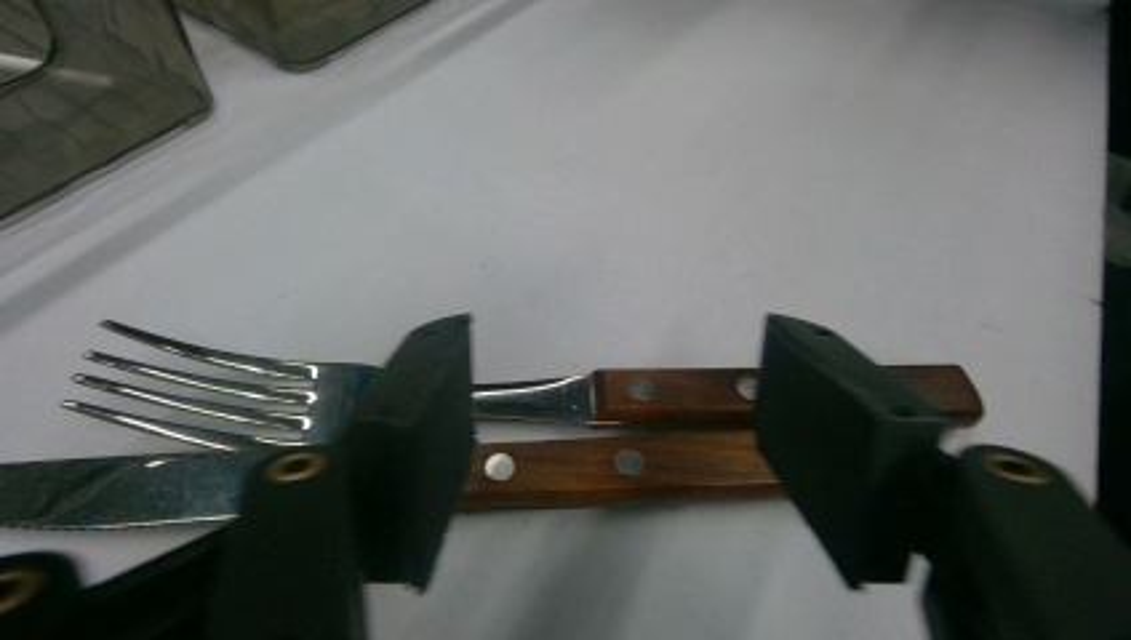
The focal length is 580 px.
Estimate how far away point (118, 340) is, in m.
0.14
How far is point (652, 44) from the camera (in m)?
0.24
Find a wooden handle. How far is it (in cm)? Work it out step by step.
Location: (705, 465)
Endpoints: (618, 437), (621, 501)
Size in pixels = √((621 − 618)² + (501 − 437)²) = 64 px
True size ≈ 1.3 cm
Distance = focal length × true size / size in pixels = 580 × 1.3 / 64 = 11.8 cm
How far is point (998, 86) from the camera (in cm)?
25.8
